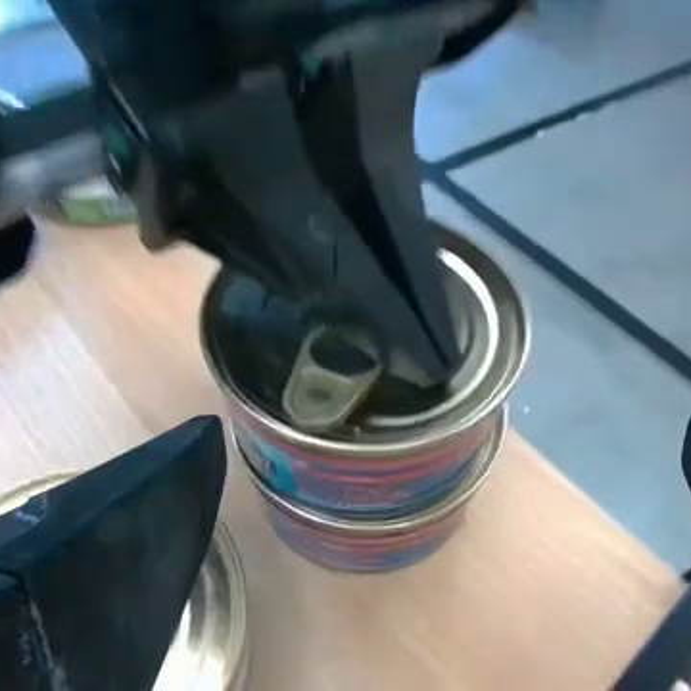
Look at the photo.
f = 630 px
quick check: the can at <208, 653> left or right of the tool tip Easy: left.
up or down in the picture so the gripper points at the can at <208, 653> The gripper should go down.
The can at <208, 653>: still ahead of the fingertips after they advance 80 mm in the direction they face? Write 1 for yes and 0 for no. 0
